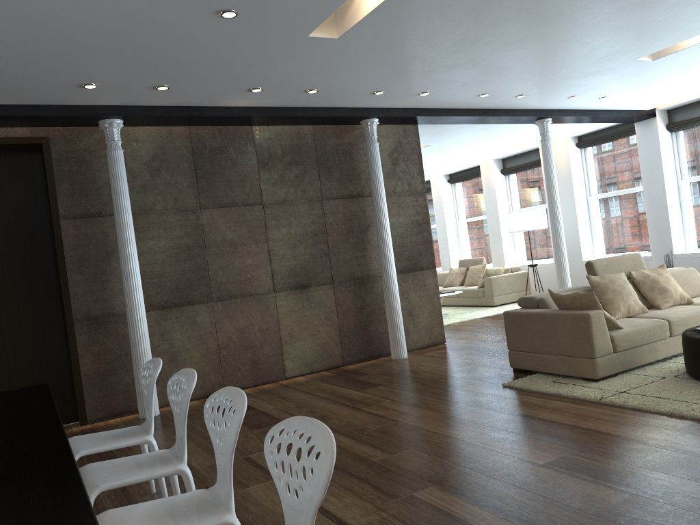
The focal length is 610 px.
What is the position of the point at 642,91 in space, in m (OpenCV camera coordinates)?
(3.96, -2.30, 8.19)

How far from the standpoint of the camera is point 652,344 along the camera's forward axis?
5247 mm

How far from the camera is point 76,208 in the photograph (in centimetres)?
593

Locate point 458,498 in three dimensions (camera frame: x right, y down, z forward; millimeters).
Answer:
(546, 1190, 3055)

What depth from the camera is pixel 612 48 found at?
6000 millimetres

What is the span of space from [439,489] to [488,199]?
10719 millimetres

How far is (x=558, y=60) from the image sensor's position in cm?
617

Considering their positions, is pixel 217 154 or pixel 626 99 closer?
pixel 217 154

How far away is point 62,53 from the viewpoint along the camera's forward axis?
4.36 meters

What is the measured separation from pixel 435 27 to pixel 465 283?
27.2 feet

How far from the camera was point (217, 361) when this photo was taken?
6509mm

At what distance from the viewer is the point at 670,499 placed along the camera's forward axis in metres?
2.75

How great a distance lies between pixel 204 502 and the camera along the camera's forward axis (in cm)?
227

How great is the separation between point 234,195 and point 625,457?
4.75 meters

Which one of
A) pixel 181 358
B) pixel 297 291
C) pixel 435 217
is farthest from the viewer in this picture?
pixel 435 217

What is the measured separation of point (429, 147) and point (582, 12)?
5.57 m

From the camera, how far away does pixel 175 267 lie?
20.8 ft

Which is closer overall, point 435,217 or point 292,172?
point 292,172

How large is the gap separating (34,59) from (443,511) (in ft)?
13.4

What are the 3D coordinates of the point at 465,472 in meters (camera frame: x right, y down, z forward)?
(0.65, 1.17, 3.40)

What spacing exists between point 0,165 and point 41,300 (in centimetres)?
135

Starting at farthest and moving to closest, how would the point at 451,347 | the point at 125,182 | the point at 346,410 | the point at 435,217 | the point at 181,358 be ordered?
the point at 435,217 > the point at 451,347 > the point at 181,358 > the point at 125,182 > the point at 346,410

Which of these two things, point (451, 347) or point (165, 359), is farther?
point (451, 347)
